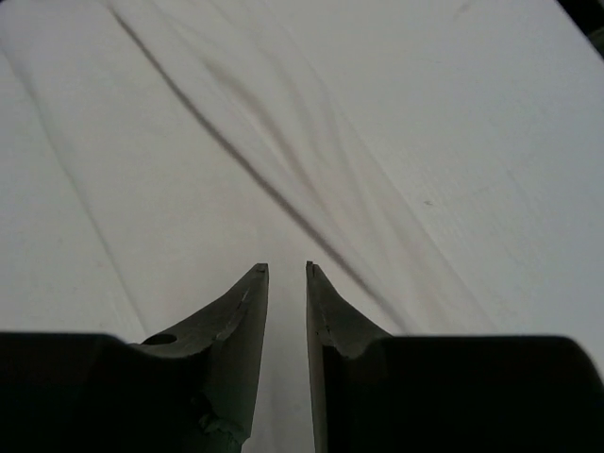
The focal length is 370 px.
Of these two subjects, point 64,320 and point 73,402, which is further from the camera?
point 64,320

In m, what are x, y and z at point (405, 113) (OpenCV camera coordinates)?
(0.076, -0.087, 0.271)

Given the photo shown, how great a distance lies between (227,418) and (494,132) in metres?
0.269

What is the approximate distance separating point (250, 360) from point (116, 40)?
0.915ft

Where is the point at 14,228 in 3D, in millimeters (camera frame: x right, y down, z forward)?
(-200, -2, 254)

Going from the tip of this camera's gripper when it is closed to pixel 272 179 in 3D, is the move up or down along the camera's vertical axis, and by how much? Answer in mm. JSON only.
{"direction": "up", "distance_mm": 53}

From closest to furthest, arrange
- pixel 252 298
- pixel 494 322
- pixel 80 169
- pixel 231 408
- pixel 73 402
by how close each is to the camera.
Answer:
pixel 73 402, pixel 231 408, pixel 252 298, pixel 494 322, pixel 80 169

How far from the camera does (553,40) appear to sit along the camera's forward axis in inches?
11.19

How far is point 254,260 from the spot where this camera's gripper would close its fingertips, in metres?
0.102

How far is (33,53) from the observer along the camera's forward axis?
27.9 centimetres

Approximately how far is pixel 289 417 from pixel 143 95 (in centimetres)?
24.6

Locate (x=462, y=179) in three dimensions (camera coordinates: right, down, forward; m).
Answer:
(0.114, -0.037, 0.261)

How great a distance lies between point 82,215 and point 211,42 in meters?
0.158

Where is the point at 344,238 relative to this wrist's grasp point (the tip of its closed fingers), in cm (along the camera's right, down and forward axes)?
(3.5, -1.2, 10.1)

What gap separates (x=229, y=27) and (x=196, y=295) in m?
0.202

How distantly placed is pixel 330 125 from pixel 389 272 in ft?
0.368

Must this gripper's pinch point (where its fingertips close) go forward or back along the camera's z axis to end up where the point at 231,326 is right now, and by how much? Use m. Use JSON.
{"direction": "back", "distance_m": 0.062}

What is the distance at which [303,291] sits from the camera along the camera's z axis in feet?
0.800

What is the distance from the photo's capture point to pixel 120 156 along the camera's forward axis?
10.33 inches

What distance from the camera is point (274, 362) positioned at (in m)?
0.235

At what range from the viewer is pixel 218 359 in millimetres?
73

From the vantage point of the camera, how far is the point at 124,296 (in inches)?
9.60

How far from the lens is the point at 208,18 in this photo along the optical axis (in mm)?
281

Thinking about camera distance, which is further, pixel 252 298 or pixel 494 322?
pixel 494 322

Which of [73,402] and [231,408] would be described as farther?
[231,408]

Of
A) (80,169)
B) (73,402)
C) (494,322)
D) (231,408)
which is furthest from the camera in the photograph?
(80,169)

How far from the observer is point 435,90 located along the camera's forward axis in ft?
0.902
